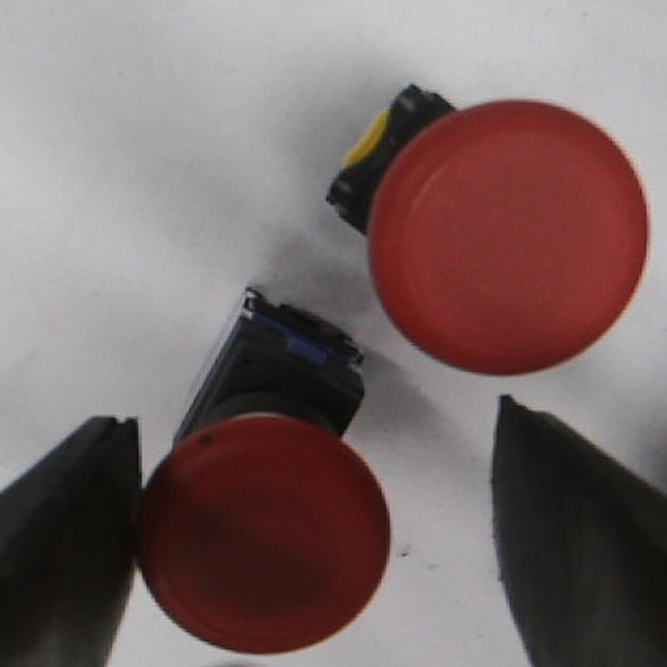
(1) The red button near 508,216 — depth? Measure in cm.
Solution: Approx. 10.4 cm.
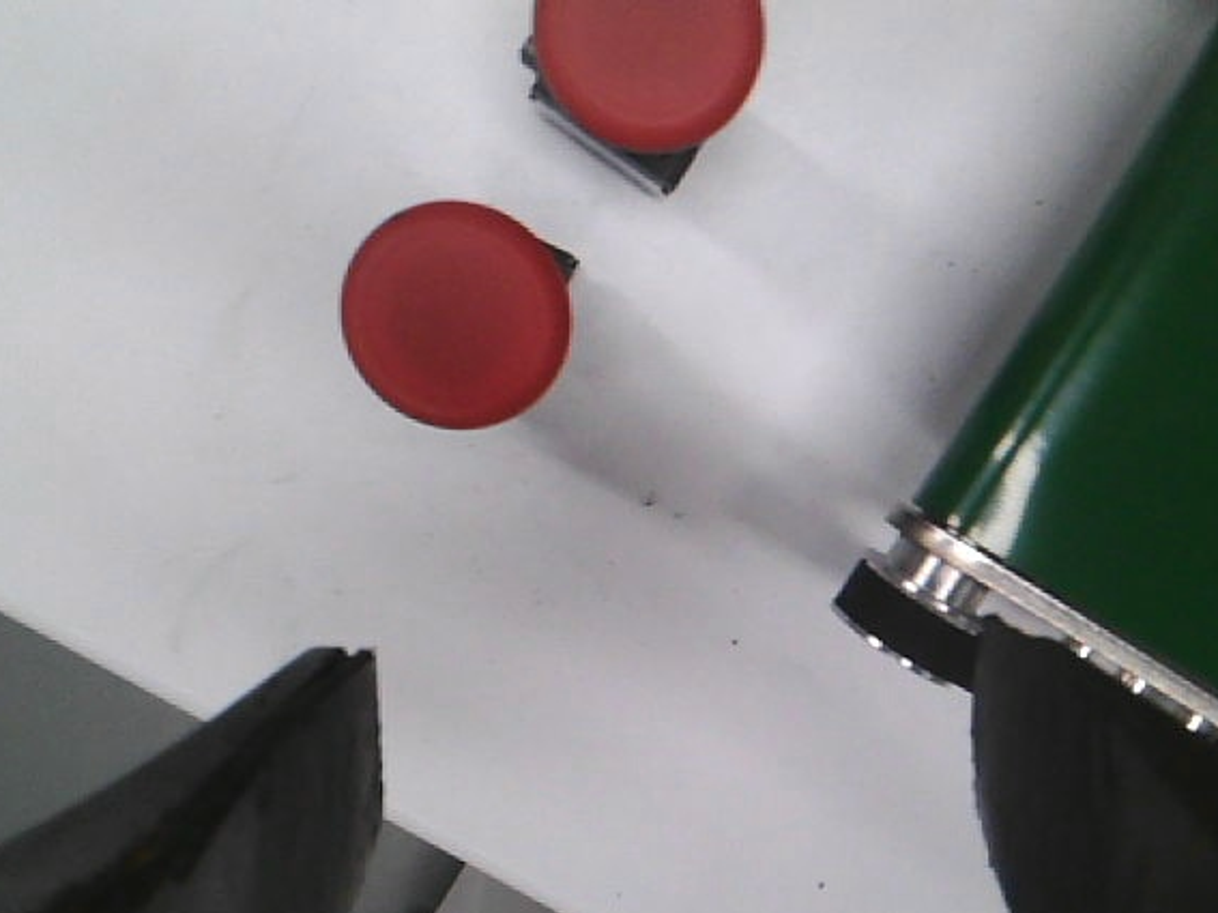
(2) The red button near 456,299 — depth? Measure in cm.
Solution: Approx. 17.5 cm.
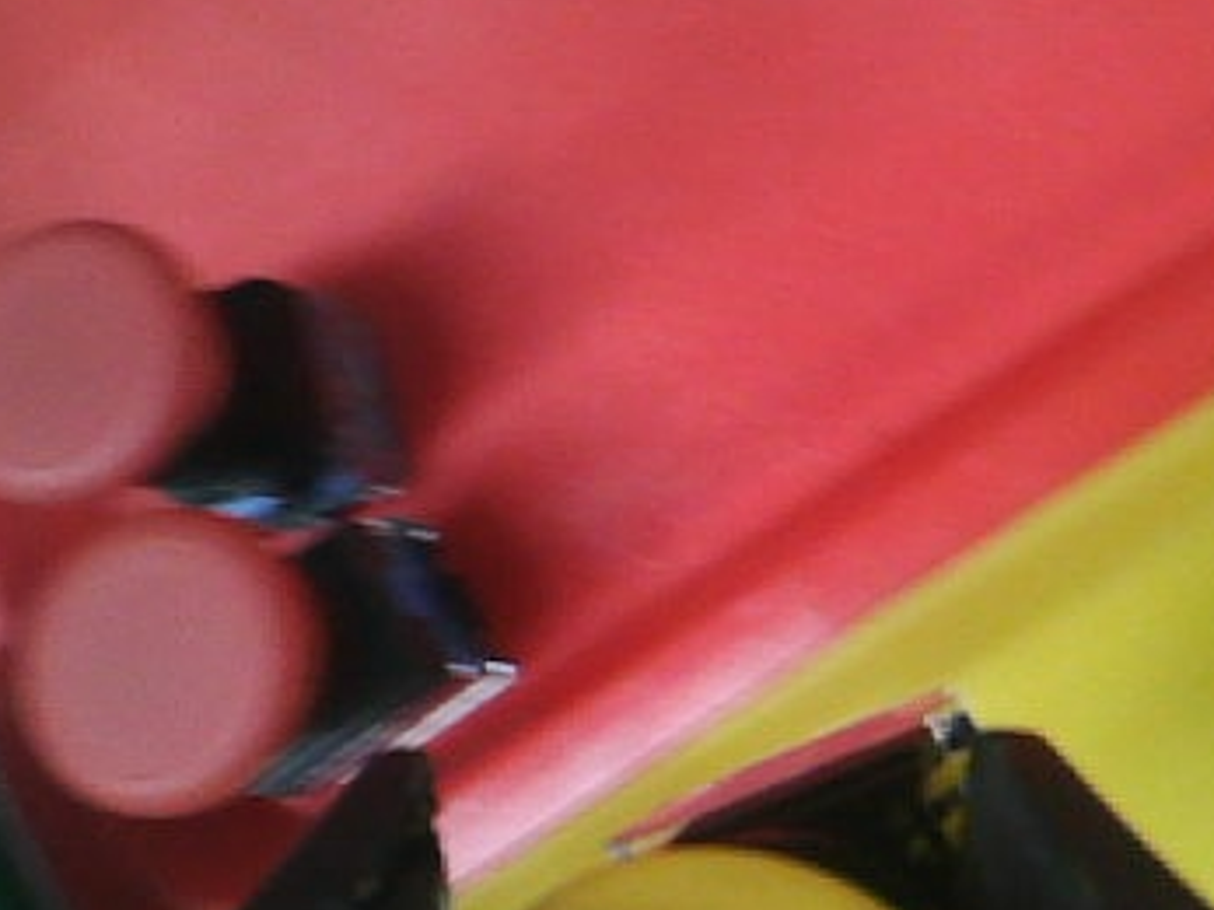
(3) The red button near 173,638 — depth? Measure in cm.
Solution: Approx. 21.8 cm.
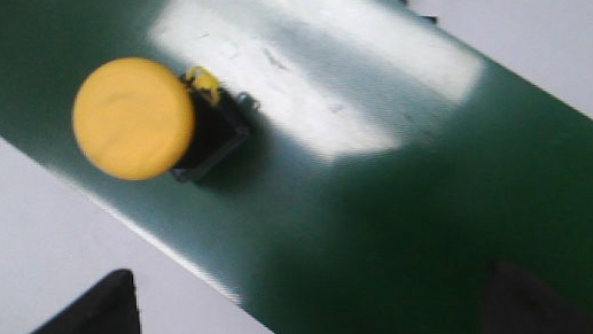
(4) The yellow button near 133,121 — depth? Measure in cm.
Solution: Approx. 17.3 cm.
